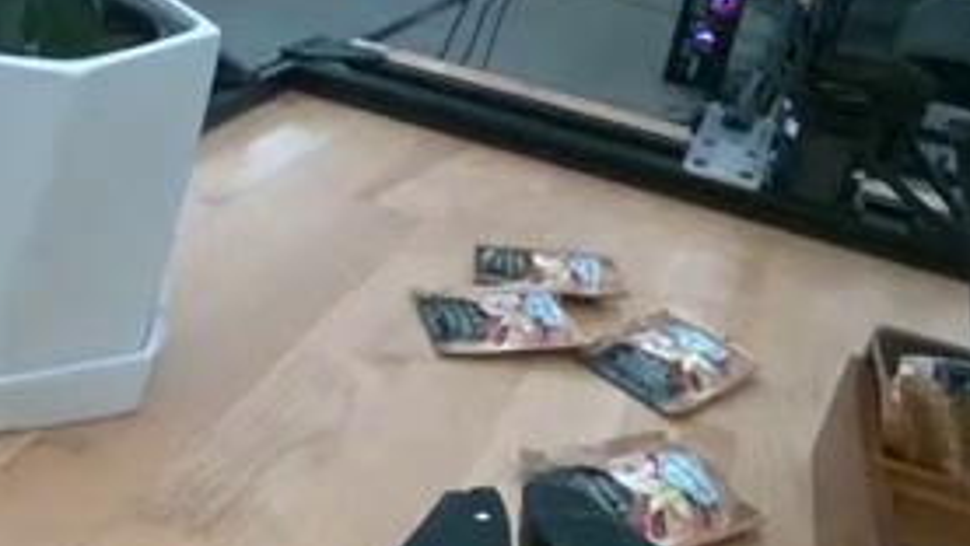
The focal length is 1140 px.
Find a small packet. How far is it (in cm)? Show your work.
Location: (663, 358)
Edge pixels: (622, 331), (723, 395)
Size in pixels = sqrt((723 - 622)**2 + (395 - 331)**2) = 120 px
Real size ~ 5.7 cm
Depth = focal length * real size / size in pixels = 1140 * 5.7 / 120 = 54.1 cm
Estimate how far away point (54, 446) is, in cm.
39.8
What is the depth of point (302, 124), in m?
0.748
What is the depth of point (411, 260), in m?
0.589
